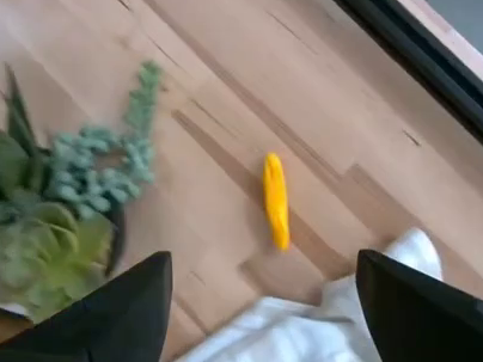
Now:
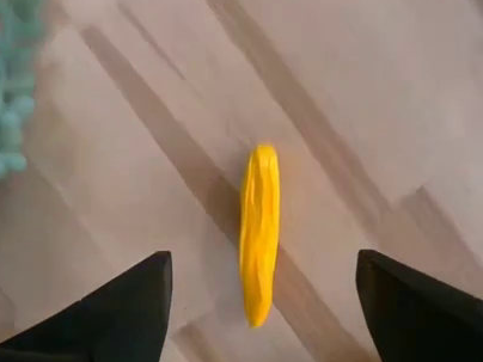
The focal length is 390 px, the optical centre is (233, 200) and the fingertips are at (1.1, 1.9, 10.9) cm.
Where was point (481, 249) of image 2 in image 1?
[395, 192]
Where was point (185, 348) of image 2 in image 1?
[244, 276]
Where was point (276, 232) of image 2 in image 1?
[285, 197]
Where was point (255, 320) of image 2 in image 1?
[280, 248]
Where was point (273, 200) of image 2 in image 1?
[281, 181]
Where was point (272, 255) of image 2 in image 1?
[285, 209]
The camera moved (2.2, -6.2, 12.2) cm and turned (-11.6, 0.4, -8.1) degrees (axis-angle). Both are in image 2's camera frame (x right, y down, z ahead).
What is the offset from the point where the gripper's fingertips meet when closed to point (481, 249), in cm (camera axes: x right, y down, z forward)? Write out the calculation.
In image 1: (395, 192)
Lens distortion: small
With the camera's turn undone = (395, 192) rotated by (11.6, -0.4, 8.1) degrees = (400, 135)
Shift in y = 135 - 249 = -114 px
Pixels from centre = 135 - 200 = -65 px
Depth = (focal length × move down - pixels from centre × move ahead) / shift = (390 × (-6.2) - (-65) × 12.2) / (-114) = (-2418 - (-793)) / (-114) = -1625 / (-114) = 14.3 cm
Right of the camera = (x - centre x) × depth / focal length = (481 - 233) × 14.3 / 390 = 9.1 cm
Down from the camera = (y - centre y) × depth / focal length = (249 - 200) × 14.3 / 390 = 1.8 cm
Offset = (right, down, depth) - fingertips = (9.1, 1.8, 14.3) - (1.1, 1.9, 10.9) = (8.0, -0.1, 3.4) cm
Between the fingers? no
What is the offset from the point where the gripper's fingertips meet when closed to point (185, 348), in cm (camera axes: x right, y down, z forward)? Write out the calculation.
In image 1: (244, 276)
Lens distortion: small
With the camera's turn undone = (244, 276) rotated by (11.6, -0.4, 8.1) degrees = (236, 197)
Shift in y = 197 - 348 = -151 px
Pixels from centre = 197 - 200 = -3 px
Depth = (focal length × move down - pixels from centre × move ahead) / shift = (390 × (-6.2) - (-3) × 12.2) / (-151) = (-2418 - (-36.6)) / (-151) = -2381.4 / (-151) = 15.8 cm
Right of the camera = (x - centre x) × depth / focal length = (185 - 233) × 15.8 / 390 = -1.9 cm
Down from the camera = (y - centre y) × depth / focal length = (348 - 200) × 15.8 / 390 = 6.0 cm
Offset = (right, down, depth) - fingertips = (-1.9, 6.0, 15.8) - (1.1, 1.9, 10.9) = (-3.0, 4.1, 4.9) cm
Between the fingers? no
